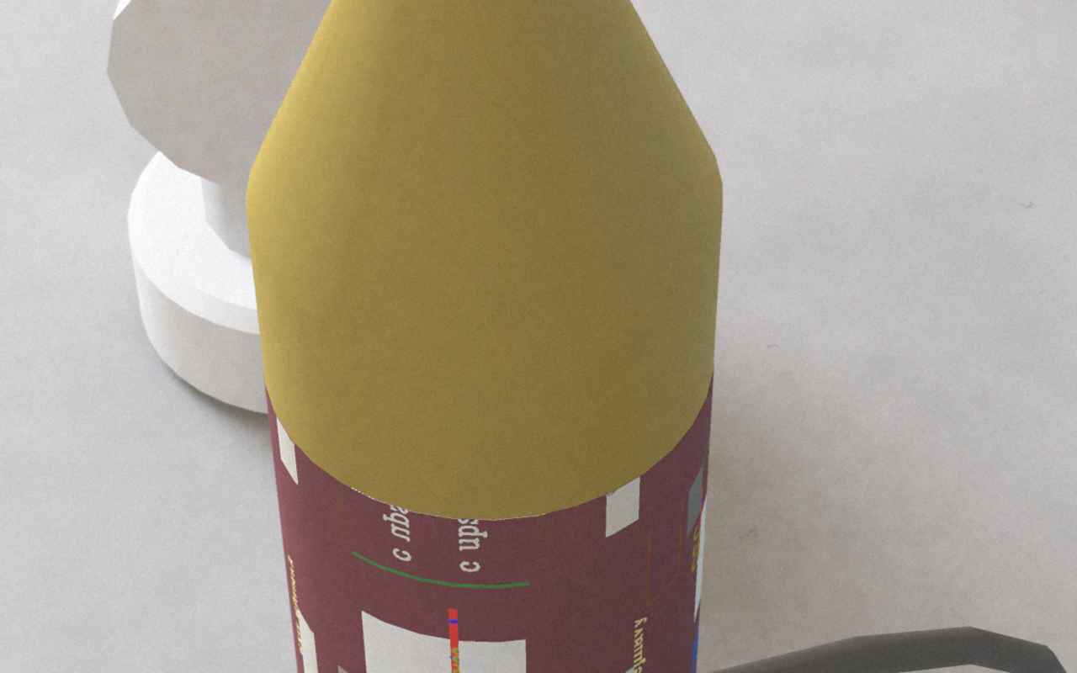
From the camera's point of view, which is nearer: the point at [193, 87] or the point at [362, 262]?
the point at [362, 262]

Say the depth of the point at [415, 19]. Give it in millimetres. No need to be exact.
384 millimeters

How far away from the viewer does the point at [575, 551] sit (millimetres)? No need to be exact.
437 millimeters

